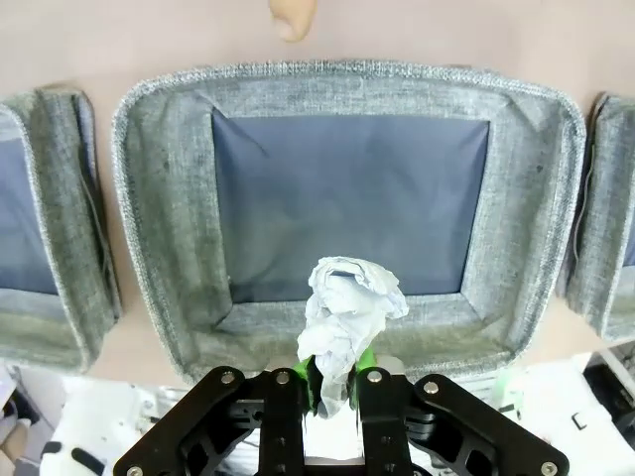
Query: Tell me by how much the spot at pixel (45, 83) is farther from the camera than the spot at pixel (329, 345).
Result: 3.6 inches.
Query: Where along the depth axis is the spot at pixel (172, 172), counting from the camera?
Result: 9.3 inches.
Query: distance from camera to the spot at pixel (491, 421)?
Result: 3.3 inches.
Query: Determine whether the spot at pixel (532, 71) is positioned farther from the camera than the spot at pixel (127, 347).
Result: No.
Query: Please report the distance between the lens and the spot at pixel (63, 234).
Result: 8.0 inches.
